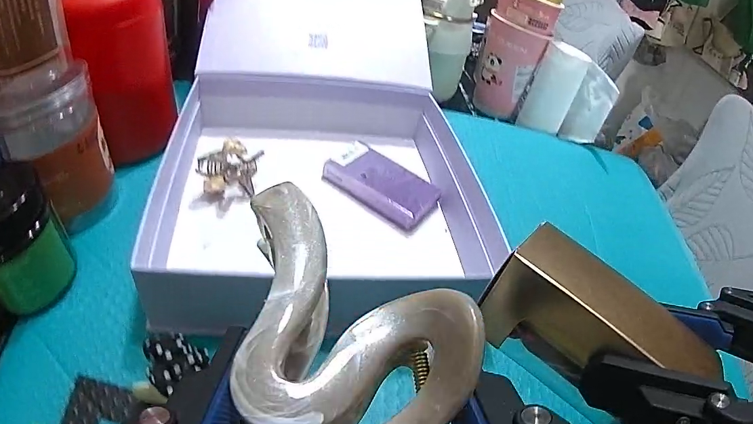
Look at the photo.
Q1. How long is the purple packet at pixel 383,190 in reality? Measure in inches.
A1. I'd put the purple packet at pixel 383,190 at 3.2 in.

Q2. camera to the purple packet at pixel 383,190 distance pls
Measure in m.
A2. It's roughly 0.327 m from the lens.

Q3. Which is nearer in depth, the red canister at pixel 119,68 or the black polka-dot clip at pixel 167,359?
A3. The black polka-dot clip is closer.

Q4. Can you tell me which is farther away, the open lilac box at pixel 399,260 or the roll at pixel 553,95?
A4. That would be the roll.

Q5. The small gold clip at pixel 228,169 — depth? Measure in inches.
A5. It's about 11.9 in away.

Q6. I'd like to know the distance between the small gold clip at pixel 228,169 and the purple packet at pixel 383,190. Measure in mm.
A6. My estimate is 122 mm.

